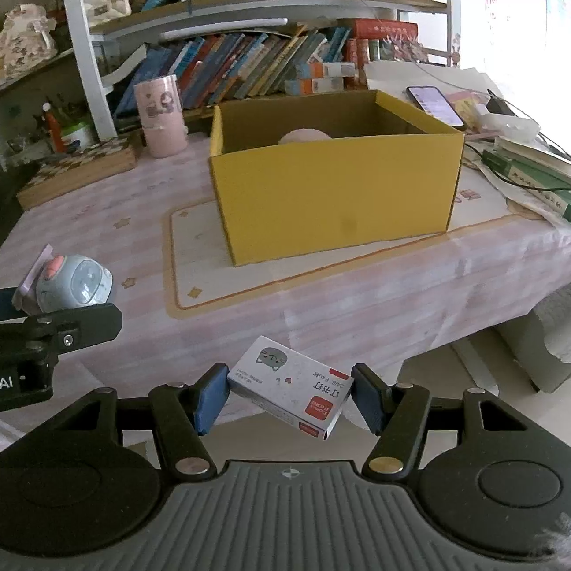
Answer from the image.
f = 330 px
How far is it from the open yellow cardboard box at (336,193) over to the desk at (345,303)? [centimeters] Best guess: 10.0 centimeters.
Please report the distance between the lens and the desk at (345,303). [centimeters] 30.0 centimeters, roughly.
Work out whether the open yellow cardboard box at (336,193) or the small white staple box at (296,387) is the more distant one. Probably the open yellow cardboard box.
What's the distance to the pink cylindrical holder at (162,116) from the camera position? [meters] Approximately 0.525 meters.
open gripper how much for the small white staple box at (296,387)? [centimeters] roughly 2.9 centimeters
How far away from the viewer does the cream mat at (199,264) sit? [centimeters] About 33.1 centimeters.
